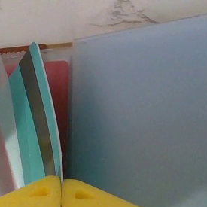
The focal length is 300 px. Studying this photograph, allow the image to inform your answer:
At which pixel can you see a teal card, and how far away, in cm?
(38,116), 10.4 cm

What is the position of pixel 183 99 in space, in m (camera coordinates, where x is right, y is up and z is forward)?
(0.027, 0.002, 0.105)

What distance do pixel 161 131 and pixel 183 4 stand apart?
0.05m

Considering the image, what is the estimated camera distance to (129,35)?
0.382 feet

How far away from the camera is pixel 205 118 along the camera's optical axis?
0.10m

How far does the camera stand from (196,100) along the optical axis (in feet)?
0.34

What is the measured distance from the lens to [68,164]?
0.12 meters

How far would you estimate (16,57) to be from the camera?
0.14 m

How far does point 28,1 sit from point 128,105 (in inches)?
3.08

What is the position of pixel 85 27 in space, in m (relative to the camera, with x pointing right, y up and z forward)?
(-0.008, 0.034, 0.132)

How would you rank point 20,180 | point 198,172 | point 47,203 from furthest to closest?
point 20,180
point 198,172
point 47,203

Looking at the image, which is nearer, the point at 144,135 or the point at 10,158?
the point at 144,135

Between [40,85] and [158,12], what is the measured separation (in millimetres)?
56

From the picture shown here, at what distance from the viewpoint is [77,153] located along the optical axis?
4.71 inches

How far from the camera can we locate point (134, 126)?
0.11 m

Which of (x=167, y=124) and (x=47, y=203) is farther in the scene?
(x=167, y=124)

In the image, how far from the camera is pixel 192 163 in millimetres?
103
